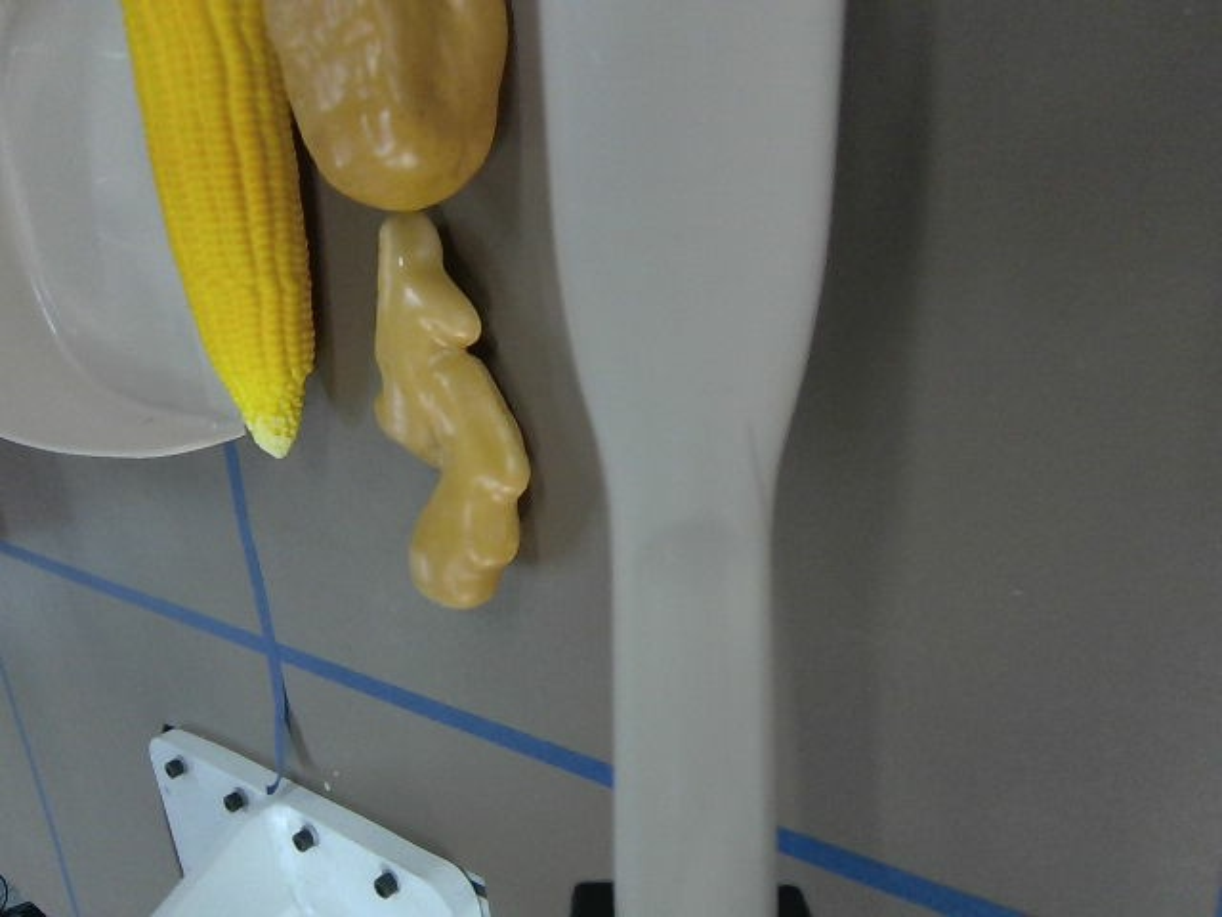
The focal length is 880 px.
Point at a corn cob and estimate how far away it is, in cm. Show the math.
Position in the image: (210, 86)
Edge pixels: (169, 234), (300, 209)
Apparent size = √((300 − 169)² + (234 − 209)²) = 133 px
Real size ≈ 4.5 cm
Depth = focal length × real size ÷ apparent size = 880 × 4.5 ÷ 133 = 29.8 cm
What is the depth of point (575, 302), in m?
0.15
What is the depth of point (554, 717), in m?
0.33
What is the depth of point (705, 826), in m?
0.13
